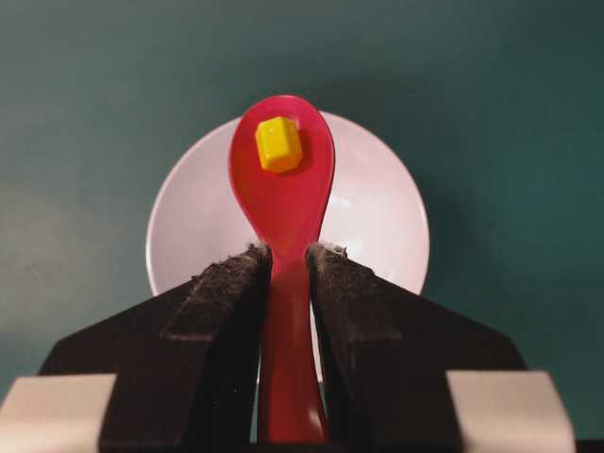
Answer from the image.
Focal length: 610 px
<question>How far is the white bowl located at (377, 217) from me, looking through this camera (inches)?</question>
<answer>14.8 in</answer>
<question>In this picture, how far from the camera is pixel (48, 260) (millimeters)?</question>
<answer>414 mm</answer>
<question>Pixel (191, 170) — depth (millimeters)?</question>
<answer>349 mm</answer>
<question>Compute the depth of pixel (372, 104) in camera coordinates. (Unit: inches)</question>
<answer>16.7 in</answer>
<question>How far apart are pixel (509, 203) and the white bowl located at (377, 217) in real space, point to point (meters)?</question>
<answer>0.091 m</answer>
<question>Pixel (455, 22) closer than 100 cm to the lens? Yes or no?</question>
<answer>Yes</answer>
